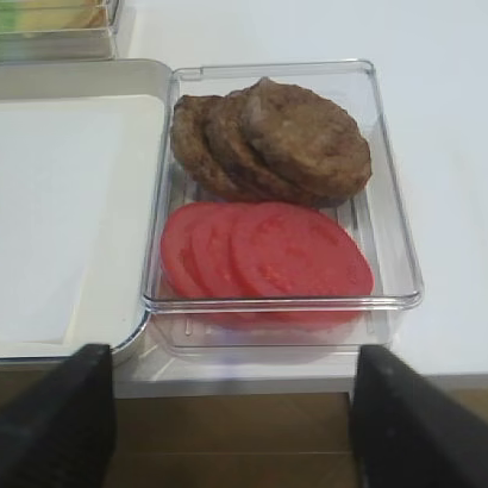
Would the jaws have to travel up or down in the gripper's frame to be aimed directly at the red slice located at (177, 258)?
Down

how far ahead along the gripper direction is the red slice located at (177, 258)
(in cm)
About 17.8 centimetres

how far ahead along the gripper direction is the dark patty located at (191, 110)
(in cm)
About 26.5 centimetres

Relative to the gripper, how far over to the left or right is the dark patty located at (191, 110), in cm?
2.5 centimetres to the left

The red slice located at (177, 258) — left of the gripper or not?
Yes

